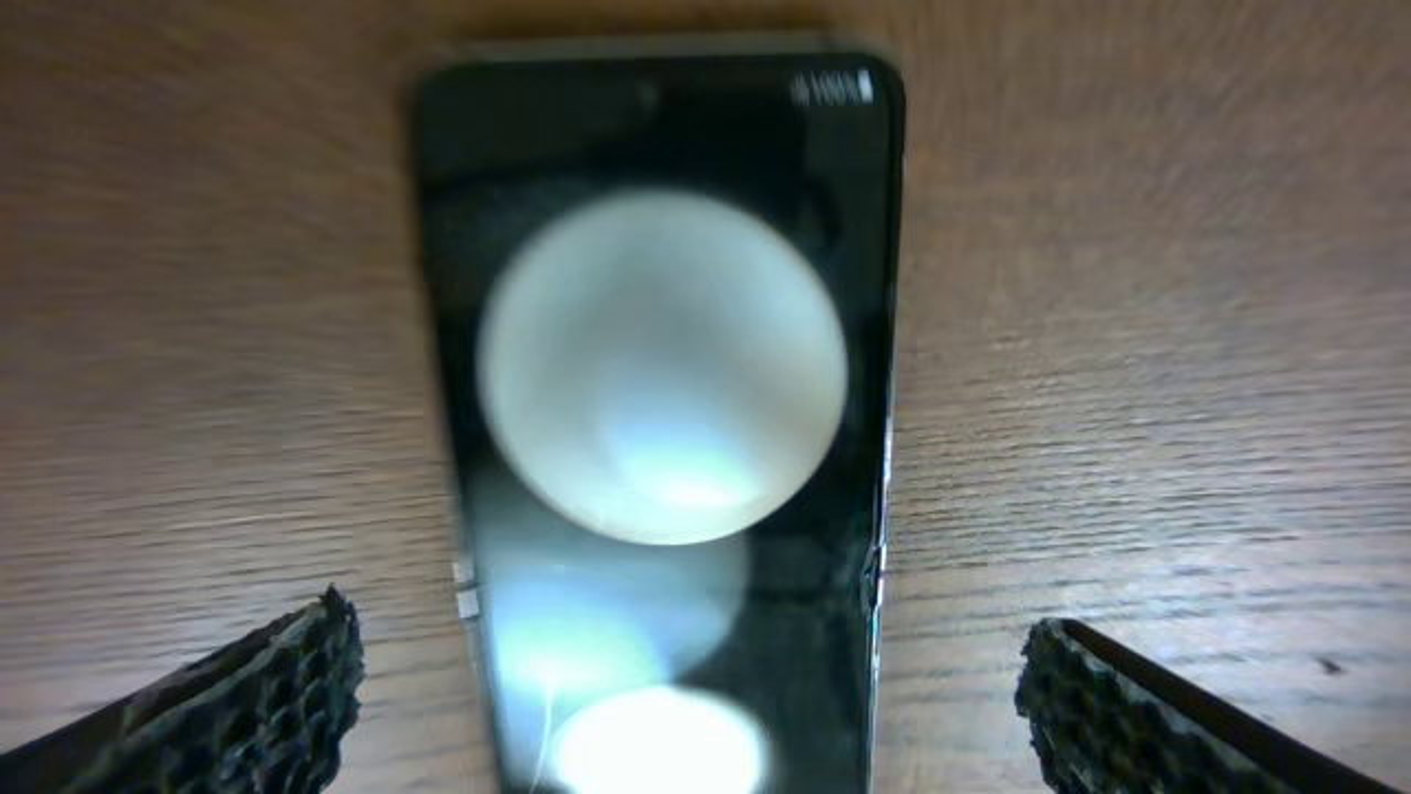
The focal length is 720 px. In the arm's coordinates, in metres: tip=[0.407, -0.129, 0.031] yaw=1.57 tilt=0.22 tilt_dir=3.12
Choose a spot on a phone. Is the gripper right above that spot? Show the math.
Phone: pixel (658, 175)
Spot straight below the gripper: (701, 548)
Offset right in the image ≈ -0.007 m
Offset up in the image ≈ 0.062 m
Image right, in the arm's axes = (cos(yaw), sin(yaw)) = (cos(1.57), sin(1.57)) = (0.001, 1.000)
Image up, in the arm's axes = (-sin(yaw), cos(yaw)) = (-1.000, 0.001)
Move = offset right × image right + offset up × image up = -0.007 × (0.001, 1.000) + 0.062 × (-1.000, 0.001) = (-0.062, -0.007) m
Target = tip + move = (0.407, -0.129) + (-0.062, -0.007) = (0.345, -0.136) m
Length of the move = √((-0.062)² + (-0.007)²) = 0.062 m
Lined up (within 0.02 m)? 0.062 ≥ 0.02, so no
